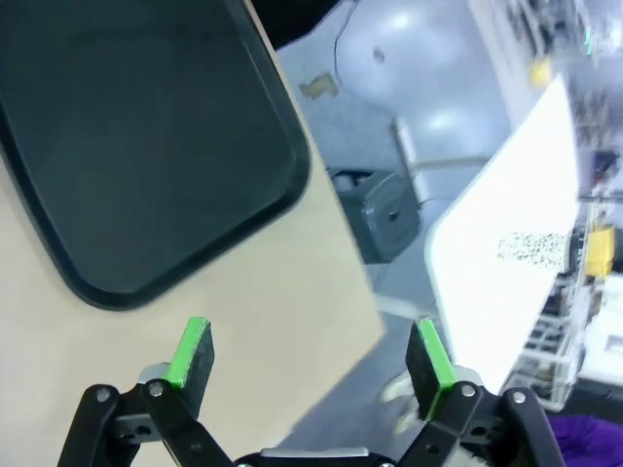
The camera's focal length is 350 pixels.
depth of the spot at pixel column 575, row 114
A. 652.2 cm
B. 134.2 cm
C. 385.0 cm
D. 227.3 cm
C
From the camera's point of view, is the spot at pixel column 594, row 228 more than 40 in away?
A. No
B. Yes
B
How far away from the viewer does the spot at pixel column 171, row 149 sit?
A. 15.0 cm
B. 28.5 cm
B
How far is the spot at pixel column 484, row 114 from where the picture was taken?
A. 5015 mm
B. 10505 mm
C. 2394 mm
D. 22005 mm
C
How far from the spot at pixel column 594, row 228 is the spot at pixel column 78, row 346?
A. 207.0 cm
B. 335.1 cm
B
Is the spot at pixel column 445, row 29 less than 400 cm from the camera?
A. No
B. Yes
B
